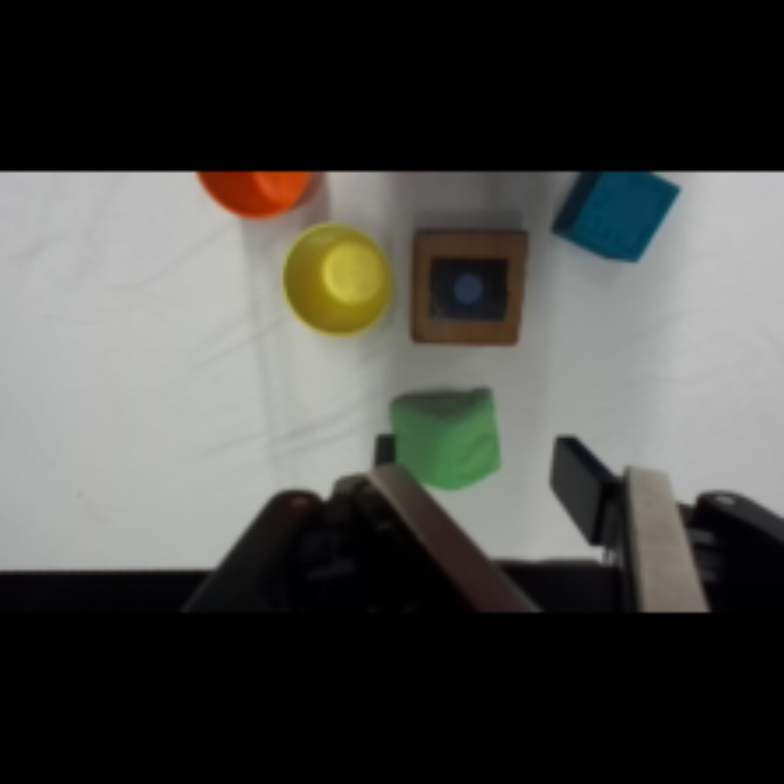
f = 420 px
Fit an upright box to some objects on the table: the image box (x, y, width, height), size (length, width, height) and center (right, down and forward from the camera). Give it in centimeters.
yellow cup: [284, 224, 108, 112], [7.9, 7.3, 6.8], [-4.0, -8.9, 34.3] cm
green block: [388, 392, 112, 98], [9.7, 8.0, 4.1], [5.0, 4.5, 39.8] cm

